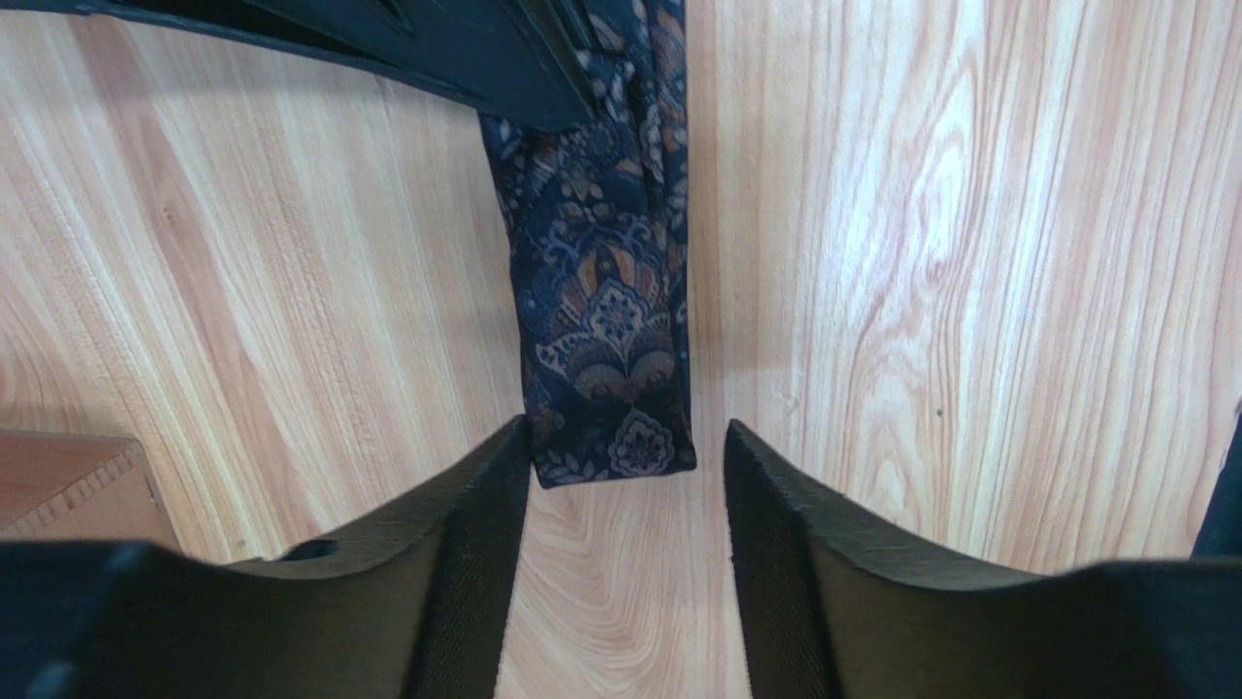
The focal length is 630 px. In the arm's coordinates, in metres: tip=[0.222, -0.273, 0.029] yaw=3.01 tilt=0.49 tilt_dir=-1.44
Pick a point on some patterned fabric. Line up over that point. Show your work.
Patterned fabric: pixel (593, 178)
Where the gripper would land: (626, 436)
Offset right in the image: about -0.008 m
Offset up in the image: about 0.058 m
Image right, in the arm's axes = (cos(yaw), sin(yaw)) = (cos(3.01), sin(3.01)) = (-0.991, 0.131)
Image up, in the arm's axes = (-sin(yaw), cos(yaw)) = (-0.131, -0.991)
Move = offset right * image right + offset up * image up = -0.008 * (-0.991, 0.131) + 0.058 * (-0.131, -0.991) = (0.000, -0.059) m
Target = tip + move = (0.222, -0.273) + (0.000, -0.059) = (0.222, -0.332) m
Distance to move = sqrt(0.000^2 + (-0.059)^2) = 0.059 m
Lined up before the move (within 0.02 m)? 0.059 >= 0.02, so no
